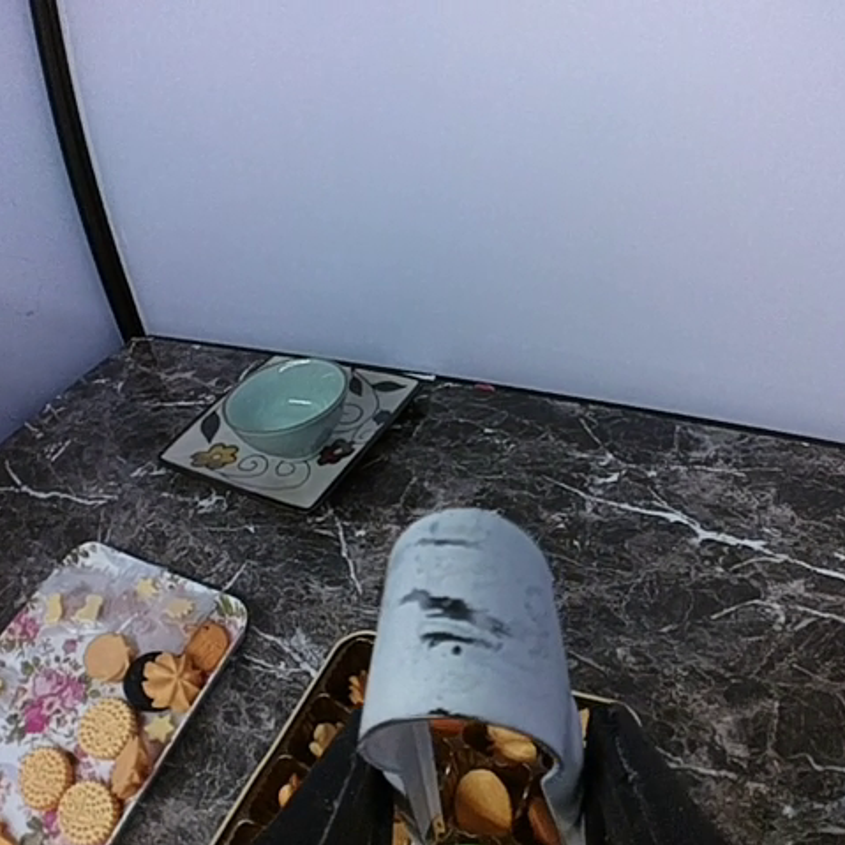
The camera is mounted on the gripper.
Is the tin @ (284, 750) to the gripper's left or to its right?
left

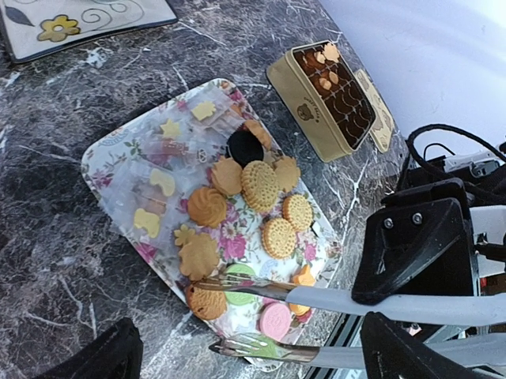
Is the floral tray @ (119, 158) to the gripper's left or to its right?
left

